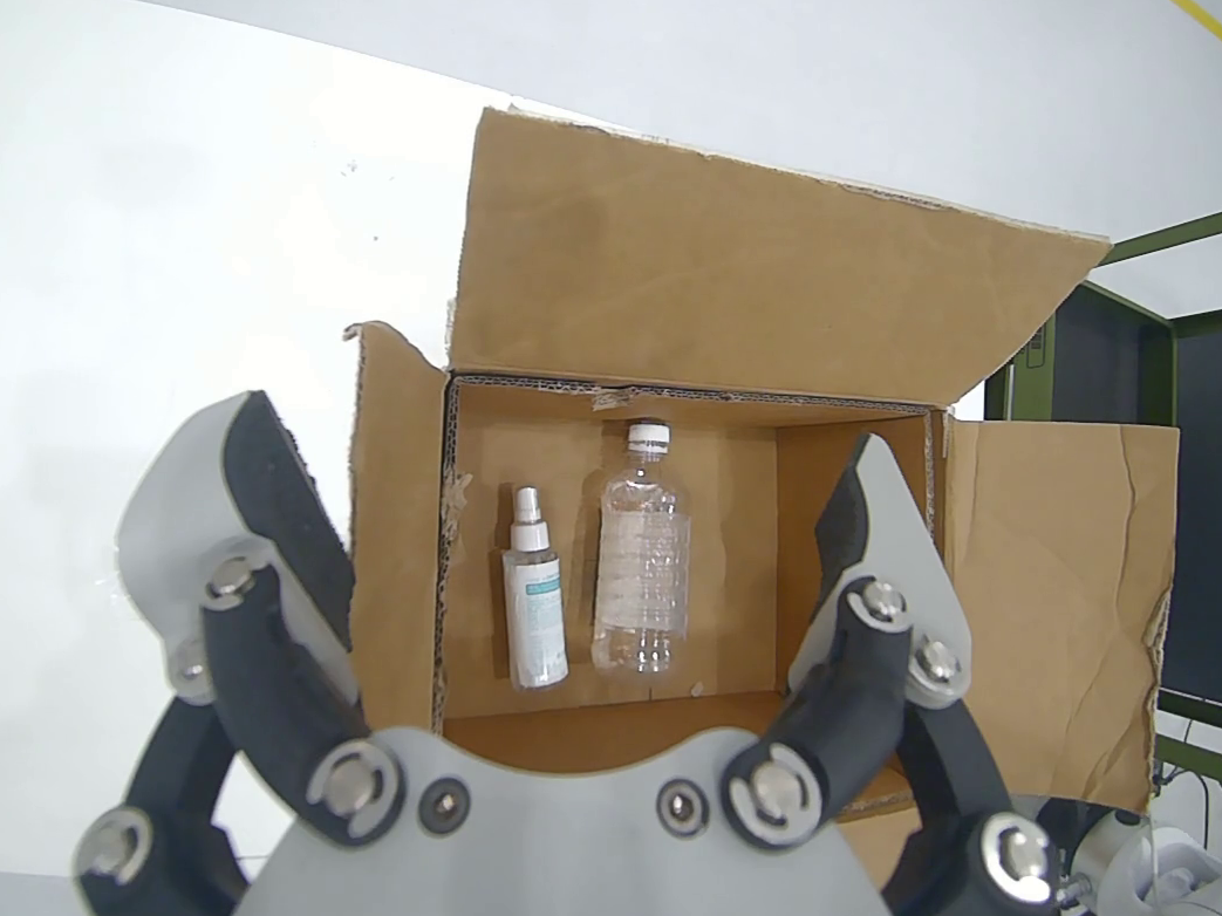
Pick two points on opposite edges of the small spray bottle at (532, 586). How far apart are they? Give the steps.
Real size ≈ 13.6 cm
Endpoints: (525, 486), (540, 687)
Size in pixels = √((540 − 525)² + (687 − 486)²) = 202 px
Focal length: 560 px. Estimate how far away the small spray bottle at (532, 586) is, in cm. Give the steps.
Distance from the camera = focal length × real size / size in pixels = 560 × 13.6 / 202 = 37.7 cm
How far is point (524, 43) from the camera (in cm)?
109.3
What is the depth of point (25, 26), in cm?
34.6
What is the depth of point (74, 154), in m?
0.353
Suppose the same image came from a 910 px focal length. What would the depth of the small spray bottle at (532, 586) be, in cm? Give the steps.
Distance from the camera = focal length × real size / size in pixels = 910 × 13.6 / 202 = 61.3 cm
